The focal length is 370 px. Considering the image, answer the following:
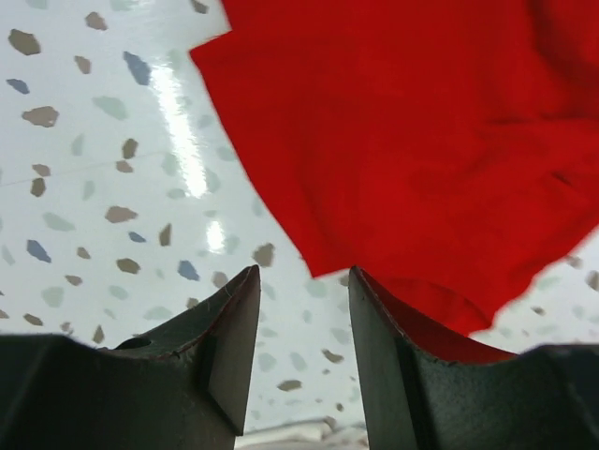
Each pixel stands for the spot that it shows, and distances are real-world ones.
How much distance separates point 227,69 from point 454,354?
0.652ft

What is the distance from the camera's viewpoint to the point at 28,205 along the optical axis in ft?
0.788

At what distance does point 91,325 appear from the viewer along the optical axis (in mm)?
281

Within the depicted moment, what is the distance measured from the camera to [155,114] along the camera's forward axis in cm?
22.2

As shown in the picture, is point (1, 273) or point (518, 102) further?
point (1, 273)

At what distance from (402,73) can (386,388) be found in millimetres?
189

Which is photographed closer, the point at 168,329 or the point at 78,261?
the point at 168,329

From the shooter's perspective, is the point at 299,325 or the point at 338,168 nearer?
the point at 338,168

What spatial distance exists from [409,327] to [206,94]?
189 millimetres

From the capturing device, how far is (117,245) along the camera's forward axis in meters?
0.255

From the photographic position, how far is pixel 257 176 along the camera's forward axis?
0.239 m

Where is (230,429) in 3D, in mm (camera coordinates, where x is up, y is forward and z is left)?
(-51, 94, 20)

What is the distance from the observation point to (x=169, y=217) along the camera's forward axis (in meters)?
0.250

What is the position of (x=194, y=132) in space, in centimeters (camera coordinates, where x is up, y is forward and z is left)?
(6.1, 22.8, 7.0)

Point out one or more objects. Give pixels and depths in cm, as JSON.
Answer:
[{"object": "red t-shirt", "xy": [402, 131], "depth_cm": 23.1}]

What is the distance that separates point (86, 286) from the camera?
0.875 ft

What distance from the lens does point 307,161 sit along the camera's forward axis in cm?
23.4

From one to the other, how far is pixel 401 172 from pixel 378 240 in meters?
0.048
